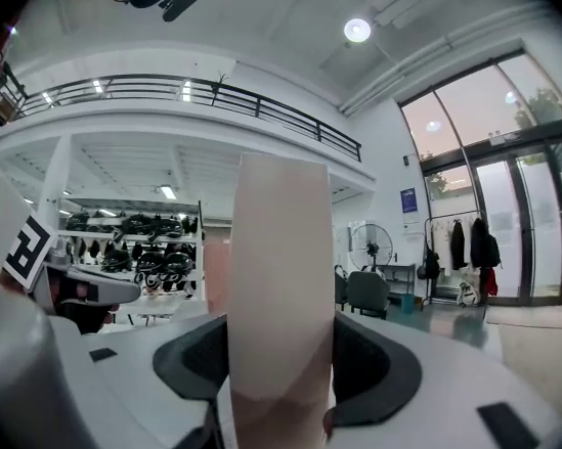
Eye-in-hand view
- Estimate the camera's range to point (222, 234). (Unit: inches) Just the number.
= 279.9
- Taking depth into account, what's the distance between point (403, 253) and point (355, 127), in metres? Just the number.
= 3.544
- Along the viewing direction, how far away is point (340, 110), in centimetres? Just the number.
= 370.5
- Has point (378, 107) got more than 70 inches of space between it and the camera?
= yes
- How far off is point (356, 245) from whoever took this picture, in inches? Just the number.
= 126.9
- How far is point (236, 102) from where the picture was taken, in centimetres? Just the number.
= 226.0
